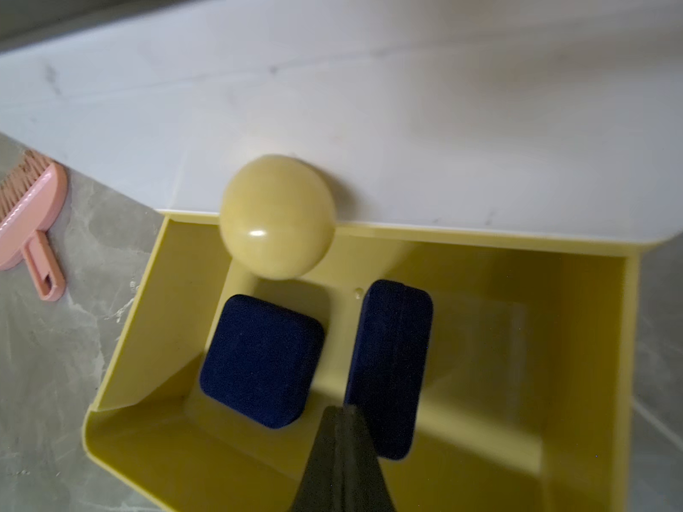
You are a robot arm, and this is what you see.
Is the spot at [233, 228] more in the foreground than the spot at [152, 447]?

Yes

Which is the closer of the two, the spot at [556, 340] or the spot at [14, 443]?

The spot at [556, 340]

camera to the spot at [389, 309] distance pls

About 10.8 cm

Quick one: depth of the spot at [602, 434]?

About 8.4 cm

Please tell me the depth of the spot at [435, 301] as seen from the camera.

About 15.3 cm

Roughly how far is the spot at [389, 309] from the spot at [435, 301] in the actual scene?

About 5.5 cm

